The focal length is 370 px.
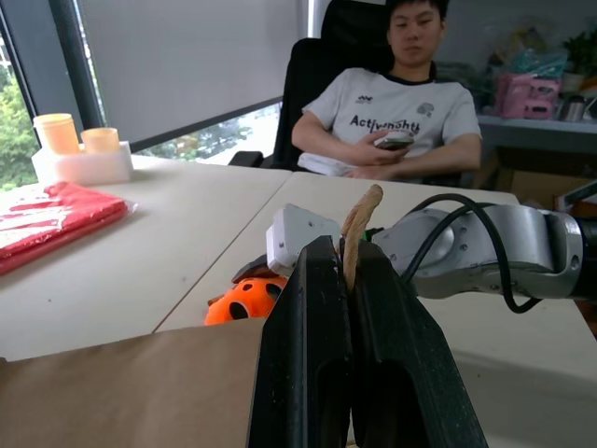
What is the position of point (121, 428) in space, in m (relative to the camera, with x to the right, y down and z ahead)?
(-0.117, 0.134, 0.238)

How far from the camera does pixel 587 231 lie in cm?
23.3

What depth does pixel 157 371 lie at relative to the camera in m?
0.274

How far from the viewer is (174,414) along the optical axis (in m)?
0.240

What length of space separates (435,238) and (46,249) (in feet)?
1.543

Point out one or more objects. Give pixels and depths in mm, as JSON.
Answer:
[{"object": "person", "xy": [391, 112], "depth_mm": 1024}]

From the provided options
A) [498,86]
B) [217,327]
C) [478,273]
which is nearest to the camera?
[478,273]

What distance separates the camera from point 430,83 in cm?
105.2

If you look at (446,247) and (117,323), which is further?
(117,323)

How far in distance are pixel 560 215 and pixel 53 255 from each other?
1.783 ft

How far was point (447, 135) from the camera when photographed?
101.0 centimetres

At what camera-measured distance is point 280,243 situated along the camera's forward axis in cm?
26.0

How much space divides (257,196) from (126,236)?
0.224 metres

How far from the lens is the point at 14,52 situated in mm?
835

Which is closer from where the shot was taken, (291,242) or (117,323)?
(291,242)

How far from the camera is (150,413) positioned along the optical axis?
9.58 inches

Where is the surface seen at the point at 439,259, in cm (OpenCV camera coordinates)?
(9.5, 2.2, 24.5)

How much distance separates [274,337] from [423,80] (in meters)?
1.159
